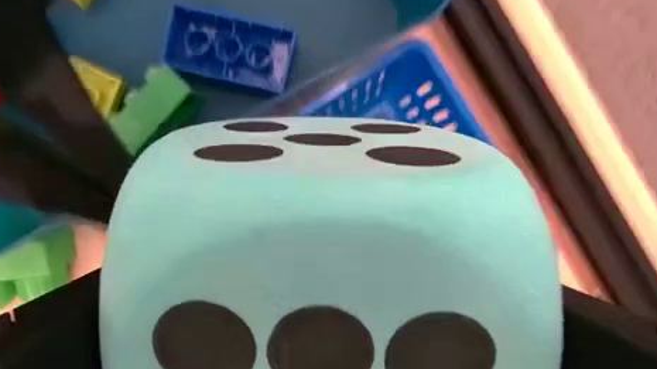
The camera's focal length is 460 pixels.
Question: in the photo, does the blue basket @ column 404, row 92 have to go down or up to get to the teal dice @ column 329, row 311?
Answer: down

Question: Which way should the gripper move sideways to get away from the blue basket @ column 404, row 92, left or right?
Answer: left

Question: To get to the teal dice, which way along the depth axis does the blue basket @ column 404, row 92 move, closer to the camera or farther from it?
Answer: closer

